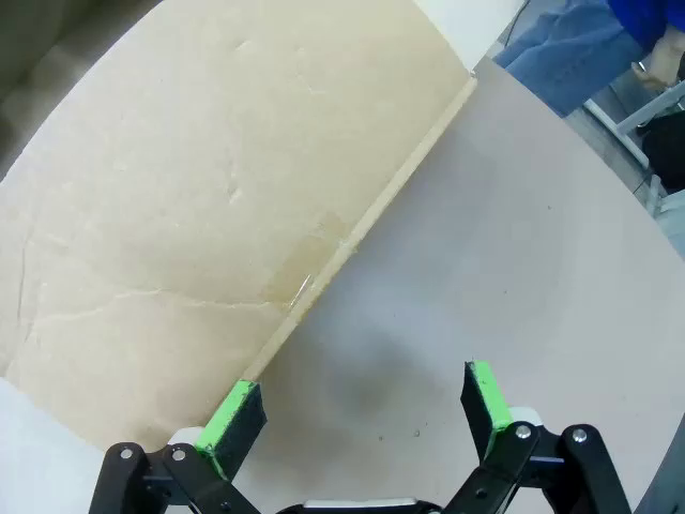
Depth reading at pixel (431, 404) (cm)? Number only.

25.8

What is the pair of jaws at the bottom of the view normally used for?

They are used for gripping and picking up objects.

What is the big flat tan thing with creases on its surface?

A piece of cardboard

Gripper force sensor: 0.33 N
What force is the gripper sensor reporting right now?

The gripper force sensor reports 0.33 N.

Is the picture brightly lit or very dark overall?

Fairly bright

